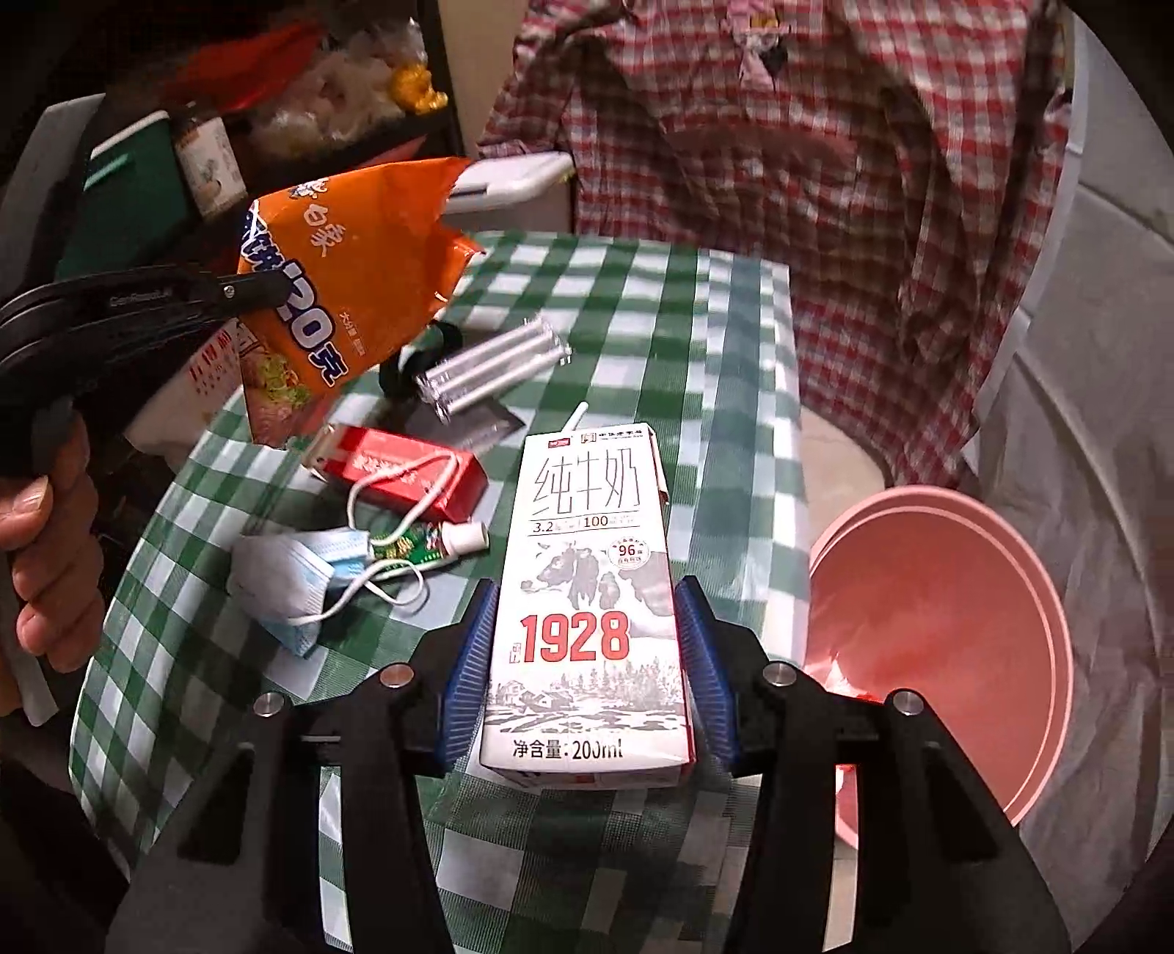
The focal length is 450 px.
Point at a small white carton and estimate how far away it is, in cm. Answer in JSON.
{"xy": [585, 704], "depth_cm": 9.0}
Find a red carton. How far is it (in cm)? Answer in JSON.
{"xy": [344, 452], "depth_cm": 23.1}
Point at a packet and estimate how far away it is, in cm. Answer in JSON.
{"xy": [368, 260], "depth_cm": 19.7}
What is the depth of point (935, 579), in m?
0.280
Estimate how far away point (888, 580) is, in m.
0.304
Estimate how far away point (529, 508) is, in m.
0.138
